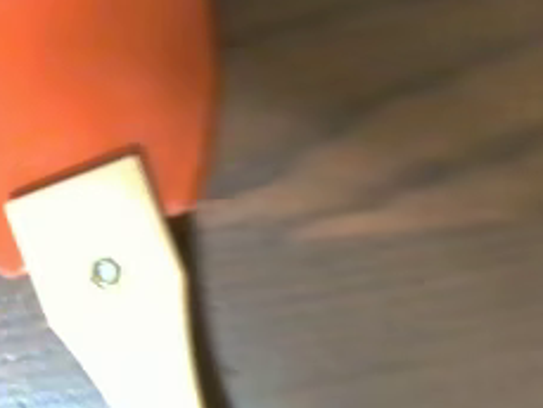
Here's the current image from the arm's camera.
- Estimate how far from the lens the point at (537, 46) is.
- 207 millimetres
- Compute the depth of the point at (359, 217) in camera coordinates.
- 206 millimetres
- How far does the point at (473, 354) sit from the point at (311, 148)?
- 71 millimetres
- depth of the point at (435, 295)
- 208 millimetres
